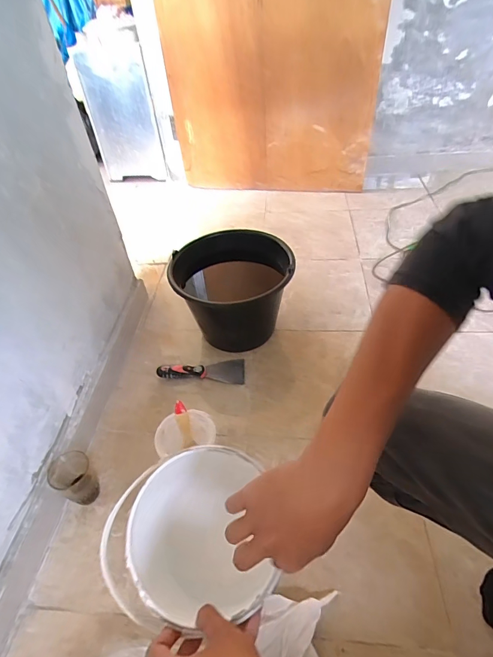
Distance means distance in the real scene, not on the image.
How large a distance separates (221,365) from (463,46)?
3.987 ft

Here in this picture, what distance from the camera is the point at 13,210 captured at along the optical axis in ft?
1.859

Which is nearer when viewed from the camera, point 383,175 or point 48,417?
point 48,417

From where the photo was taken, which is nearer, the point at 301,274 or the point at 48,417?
the point at 48,417

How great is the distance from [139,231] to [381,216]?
1.022 m

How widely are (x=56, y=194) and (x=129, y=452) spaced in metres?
0.492

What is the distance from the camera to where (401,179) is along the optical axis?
141.9 centimetres

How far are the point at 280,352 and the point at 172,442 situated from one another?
348 millimetres

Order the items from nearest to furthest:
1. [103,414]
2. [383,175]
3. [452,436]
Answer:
[452,436], [103,414], [383,175]

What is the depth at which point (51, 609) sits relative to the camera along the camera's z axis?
55.3cm

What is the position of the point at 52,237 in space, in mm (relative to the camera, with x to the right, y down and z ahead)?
(-342, -161, 660)

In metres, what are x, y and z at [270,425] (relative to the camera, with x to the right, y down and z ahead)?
(0.048, 0.193, 0.754)

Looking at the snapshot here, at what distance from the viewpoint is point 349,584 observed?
55.4cm

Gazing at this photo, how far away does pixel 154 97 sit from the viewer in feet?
4.656

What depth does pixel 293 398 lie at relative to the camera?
794 millimetres

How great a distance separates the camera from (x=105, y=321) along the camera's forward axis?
0.844m

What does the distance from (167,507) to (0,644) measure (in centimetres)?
27.0

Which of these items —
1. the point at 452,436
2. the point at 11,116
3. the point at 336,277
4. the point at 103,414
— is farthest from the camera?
the point at 336,277

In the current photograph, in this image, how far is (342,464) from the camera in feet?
0.999

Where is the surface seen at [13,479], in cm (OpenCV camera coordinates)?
(-34.9, 22.6, 56.2)

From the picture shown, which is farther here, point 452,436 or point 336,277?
point 336,277

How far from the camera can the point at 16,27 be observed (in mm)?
557

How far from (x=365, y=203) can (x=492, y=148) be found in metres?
0.501
